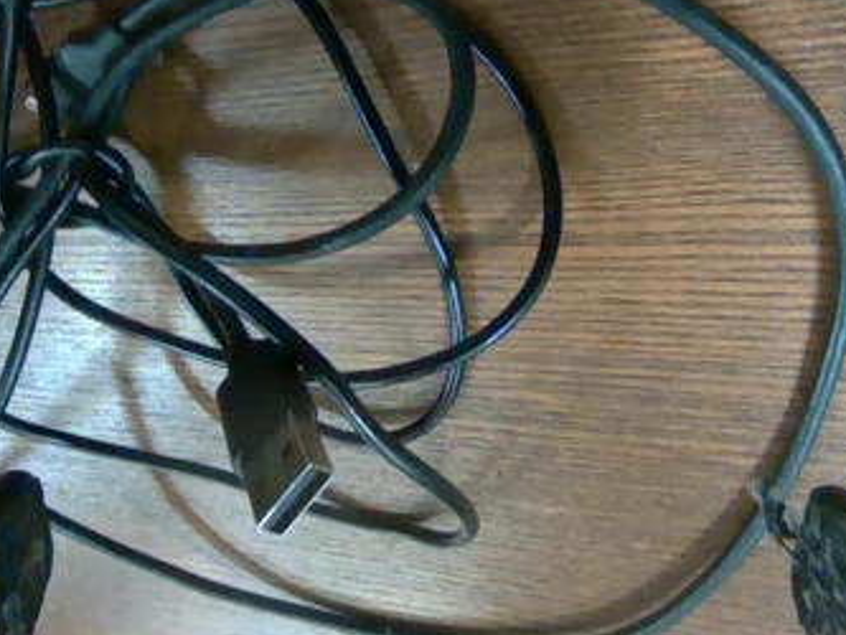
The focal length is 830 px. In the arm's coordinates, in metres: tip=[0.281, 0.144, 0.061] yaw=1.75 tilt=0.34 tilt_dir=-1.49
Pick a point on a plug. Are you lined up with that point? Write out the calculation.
Plug: pixel (265, 402)
Going straight down, the gripper lands at: (554, 272)
Gap right in the image ≈ -0.052 m
Gap up in the image ≈ -0.027 m
Image right, in the arm's axes = (cos(yaw), sin(yaw)) = (cos(1.75), sin(1.75)) = (-0.178, 0.984)
Image up, in the arm's axes = (-sin(yaw), cos(yaw)) = (-0.984, -0.178)
Move = gap right * image right + gap up * image up = -0.052 * (-0.178, 0.984) + (-0.027) * (-0.984, -0.178) = (0.036, -0.046) m
Target = tip + move = (0.281, 0.144) + (0.036, -0.046) = (0.317, 0.098) m
Length of the move = sqrt(0.036^2 + (-0.046)^2) = 0.058 m
Lined up (within 0.02 m)? 0.058 >= 0.02, so no
